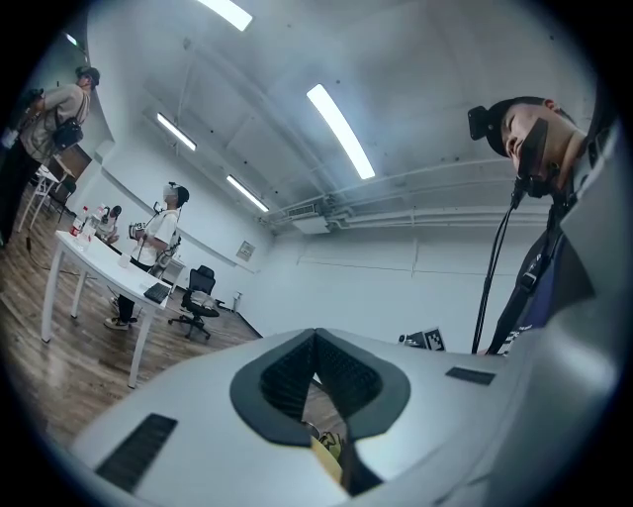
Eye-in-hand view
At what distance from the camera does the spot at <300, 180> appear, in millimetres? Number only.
3453

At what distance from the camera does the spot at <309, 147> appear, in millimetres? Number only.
2475

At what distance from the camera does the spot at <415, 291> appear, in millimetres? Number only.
2092

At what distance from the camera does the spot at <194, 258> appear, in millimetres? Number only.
3789

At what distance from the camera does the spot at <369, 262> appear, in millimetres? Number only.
2872

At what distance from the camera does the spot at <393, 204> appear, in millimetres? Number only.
3044

